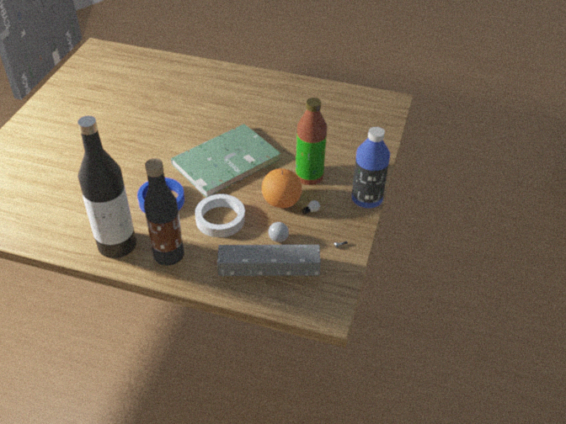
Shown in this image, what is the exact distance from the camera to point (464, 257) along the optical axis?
2.28 metres

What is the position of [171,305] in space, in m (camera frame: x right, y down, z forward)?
(-0.361, 0.304, 2.117)

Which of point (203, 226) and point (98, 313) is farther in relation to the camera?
point (98, 313)

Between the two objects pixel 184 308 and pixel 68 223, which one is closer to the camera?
pixel 68 223

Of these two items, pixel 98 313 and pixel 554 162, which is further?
pixel 554 162

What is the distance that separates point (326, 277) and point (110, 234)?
0.41m

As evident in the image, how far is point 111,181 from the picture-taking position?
3.715 ft

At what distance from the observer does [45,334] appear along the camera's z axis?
80.00 inches

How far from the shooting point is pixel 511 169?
8.571ft

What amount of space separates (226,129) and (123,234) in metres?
0.43

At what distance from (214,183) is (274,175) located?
0.467ft

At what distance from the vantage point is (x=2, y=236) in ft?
4.24

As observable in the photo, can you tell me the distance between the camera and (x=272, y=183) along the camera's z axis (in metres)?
1.31

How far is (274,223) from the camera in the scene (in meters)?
1.28

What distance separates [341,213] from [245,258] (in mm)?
251

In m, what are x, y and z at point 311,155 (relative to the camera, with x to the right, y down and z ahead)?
(0.058, -0.117, 1.352)

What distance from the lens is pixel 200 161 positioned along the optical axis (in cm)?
143.5
